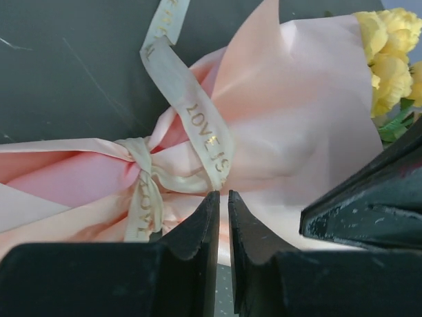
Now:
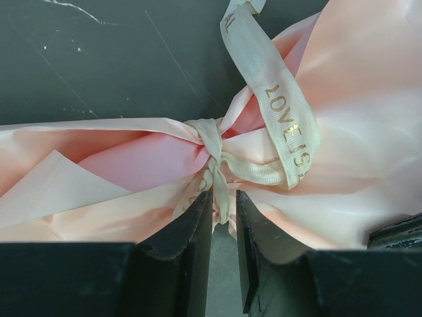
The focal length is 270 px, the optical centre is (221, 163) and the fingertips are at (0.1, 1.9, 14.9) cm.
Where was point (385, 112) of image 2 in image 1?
[283, 124]
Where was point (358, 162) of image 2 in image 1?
[265, 164]
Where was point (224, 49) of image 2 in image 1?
[146, 74]
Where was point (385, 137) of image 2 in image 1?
[286, 143]
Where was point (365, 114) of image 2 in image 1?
[268, 125]
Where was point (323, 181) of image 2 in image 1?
[240, 182]
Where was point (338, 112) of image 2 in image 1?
[246, 125]
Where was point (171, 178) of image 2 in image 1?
[106, 193]
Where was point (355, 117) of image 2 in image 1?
[259, 128]
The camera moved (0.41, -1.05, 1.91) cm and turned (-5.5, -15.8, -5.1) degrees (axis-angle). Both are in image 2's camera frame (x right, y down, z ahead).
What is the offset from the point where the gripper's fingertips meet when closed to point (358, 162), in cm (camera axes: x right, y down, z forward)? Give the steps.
Same point in image 1: (265, 164)
Lens distortion: small
With the camera's turn undone = (265, 164) rotated by (5.5, 15.8, 5.1) degrees = (348, 145)
Disparity in y = 145 - 162 = -17 px
Pixels from centre = 145 - 163 = -18 px
Depth = (focal length * move down - pixels from centre * move ahead) / disparity = (270 * (-1.05) - (-18) * 1.91) / (-17) = (-283.5 - (-34.38)) / (-17) = -249.12 / (-17) = 14.7 cm
Right of the camera = (x - centre x) * depth / focal length = (358 - 221) * 14.7 / 270 = 7.5 cm
Down from the camera = (y - centre y) * depth / focal length = (162 - 163) * 14.7 / 270 = -0.1 cm
Offset = (right, down, depth) - fingertips = (7.5, -0.1, 14.7) - (0.1, 1.9, 14.9) = (7.4, -2.0, -0.2) cm
If I closed now, would that point be between the fingertips? no
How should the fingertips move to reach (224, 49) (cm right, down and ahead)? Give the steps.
Same point in image 1: (146, 74)
Lens distortion: small
With the camera's turn undone = (146, 74) rotated by (5.5, 15.8, 5.1) degrees = (230, 45)
Disparity in x = 230 - 224 = 6 px, too small to triangulate
Estimated depth ~ 20.4 cm
Right of the camera = (x - centre x) * depth / focal length = (224 - 221) * 20.4 / 270 = 0.2 cm
Down from the camera = (y - centre y) * depth / focal length = (49 - 163) * 20.4 / 270 = -8.6 cm
Offset = (right, down, depth) - fingertips = (0.2, -8.6, 20.4) - (0.1, 1.9, 14.9) = (0.1, -10.5, 5.5) cm
If I closed now, would that point be between the fingertips? no
